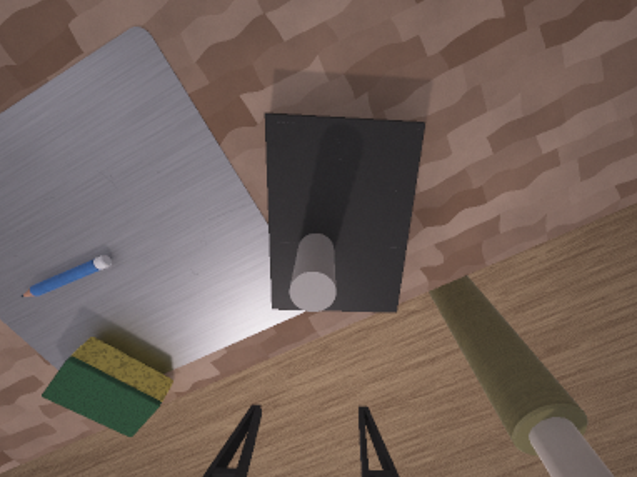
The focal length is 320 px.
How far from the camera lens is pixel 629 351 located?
1.260m

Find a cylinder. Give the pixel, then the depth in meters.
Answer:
[314,274], 0.206 meters

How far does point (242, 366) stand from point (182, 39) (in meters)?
0.304

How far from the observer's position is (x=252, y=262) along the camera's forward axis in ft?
1.017

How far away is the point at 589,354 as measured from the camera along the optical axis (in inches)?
49.99

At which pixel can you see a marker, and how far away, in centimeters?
[69, 276], 30.7 centimeters

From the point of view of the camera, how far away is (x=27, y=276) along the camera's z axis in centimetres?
32.0

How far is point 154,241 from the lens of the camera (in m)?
0.305

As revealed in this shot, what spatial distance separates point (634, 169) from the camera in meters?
0.270

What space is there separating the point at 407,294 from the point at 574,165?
7.23 inches

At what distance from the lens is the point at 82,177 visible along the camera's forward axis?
286 millimetres

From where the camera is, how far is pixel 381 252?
0.276m

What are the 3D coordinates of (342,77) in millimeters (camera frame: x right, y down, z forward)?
(19, -121, 254)

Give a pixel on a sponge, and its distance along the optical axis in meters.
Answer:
(109, 387), 0.321 meters

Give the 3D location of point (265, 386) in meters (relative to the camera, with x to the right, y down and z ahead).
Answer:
(-0.222, 0.636, 1.360)

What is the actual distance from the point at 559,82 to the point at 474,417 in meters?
1.597

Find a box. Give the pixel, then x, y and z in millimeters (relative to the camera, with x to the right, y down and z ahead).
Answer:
(342, 202), at (20, -27, 262)
